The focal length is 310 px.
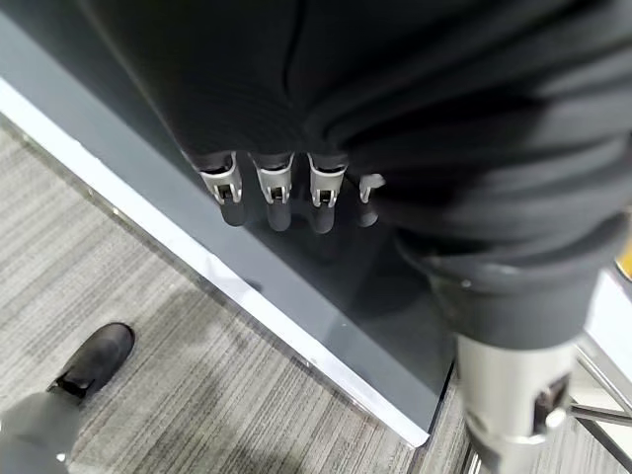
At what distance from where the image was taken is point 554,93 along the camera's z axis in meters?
0.040

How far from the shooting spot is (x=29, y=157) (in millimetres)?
517

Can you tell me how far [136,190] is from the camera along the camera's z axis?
0.425 m

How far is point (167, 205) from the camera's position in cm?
43.8

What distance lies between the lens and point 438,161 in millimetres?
52

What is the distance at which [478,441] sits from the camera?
7.4cm

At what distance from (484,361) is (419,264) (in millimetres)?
24

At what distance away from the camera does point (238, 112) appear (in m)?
0.073

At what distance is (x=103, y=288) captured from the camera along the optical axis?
527 mm

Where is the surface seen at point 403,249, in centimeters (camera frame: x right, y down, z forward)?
(1.8, -0.2, 6.8)

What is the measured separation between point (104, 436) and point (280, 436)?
0.297m

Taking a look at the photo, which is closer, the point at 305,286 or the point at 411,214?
the point at 411,214

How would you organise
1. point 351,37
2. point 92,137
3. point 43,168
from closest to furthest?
point 351,37 → point 92,137 → point 43,168

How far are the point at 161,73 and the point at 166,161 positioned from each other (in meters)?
0.448

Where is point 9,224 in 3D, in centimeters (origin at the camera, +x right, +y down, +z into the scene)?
(-50.0, -5.5, 49.0)

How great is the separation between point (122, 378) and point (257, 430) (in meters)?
0.254

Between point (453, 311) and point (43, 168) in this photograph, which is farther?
point (43, 168)

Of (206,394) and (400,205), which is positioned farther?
(206,394)

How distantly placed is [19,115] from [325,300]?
0.497m

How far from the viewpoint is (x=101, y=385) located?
0.480m

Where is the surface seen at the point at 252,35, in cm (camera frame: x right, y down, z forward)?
(-1.1, -3.8, 5.1)

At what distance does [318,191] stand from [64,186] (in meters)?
0.587

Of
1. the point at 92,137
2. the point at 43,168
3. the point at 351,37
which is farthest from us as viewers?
the point at 43,168
